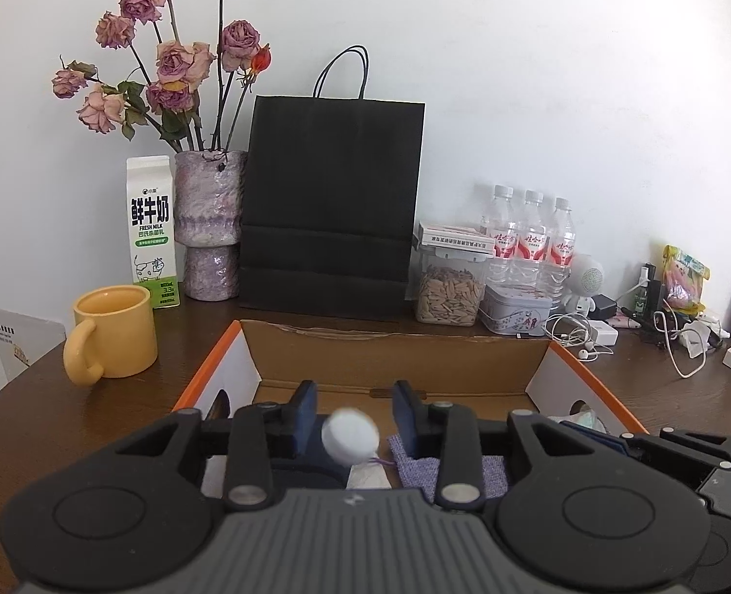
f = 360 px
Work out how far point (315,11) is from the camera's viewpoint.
Close to 0.496 metres.
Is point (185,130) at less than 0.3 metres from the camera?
nope
